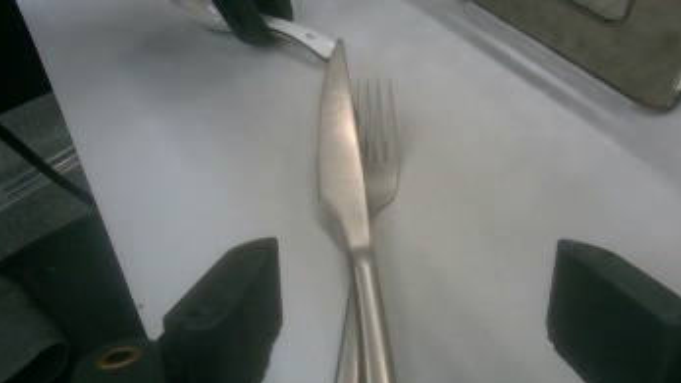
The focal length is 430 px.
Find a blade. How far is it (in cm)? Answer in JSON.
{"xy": [340, 165], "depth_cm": 19.0}
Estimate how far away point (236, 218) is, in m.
0.207
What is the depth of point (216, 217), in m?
0.209
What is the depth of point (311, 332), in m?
0.173
